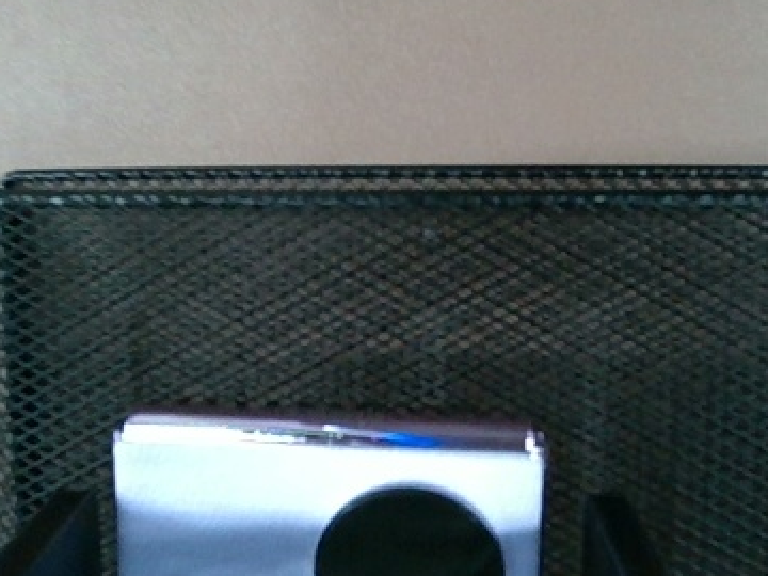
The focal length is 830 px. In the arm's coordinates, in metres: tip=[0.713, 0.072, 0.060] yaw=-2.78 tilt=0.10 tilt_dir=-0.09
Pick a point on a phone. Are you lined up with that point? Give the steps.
Phone: pixel (231, 555)
Going straight down, the gripper lands at: (349, 515)
Gap right in the picture: about -0.016 m
Gap up in the picture: about 0.004 m
Picture right, in the arm's axes = (cos(yaw), sin(yaw)) = (cos(-2.78), sin(-2.78)) = (-0.935, -0.354)
Picture up, in the arm's axes = (-sin(yaw), cos(yaw)) = (0.354, -0.935)
Move = gap right * picture right + gap up * picture up = -0.016 * (-0.935, -0.354) + 0.004 * (0.354, -0.935) = (0.016, 0.002) m
Goal = tip + move = (0.713, 0.072) + (0.016, 0.002) = (0.729, 0.074) m
Length of the move = sqrt(0.016^2 + 0.002^2) = 0.016 m
Lined up (within 0.02 m)? 0.016 < 0.02, so yes
